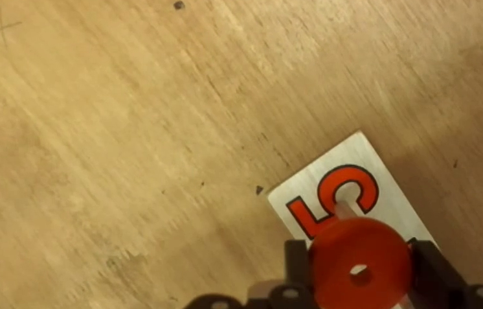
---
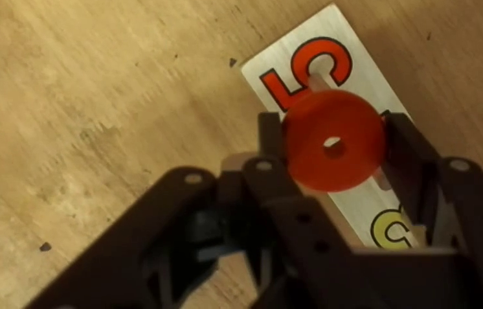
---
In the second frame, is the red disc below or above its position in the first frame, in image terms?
above
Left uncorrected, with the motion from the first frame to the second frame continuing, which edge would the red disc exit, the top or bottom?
top
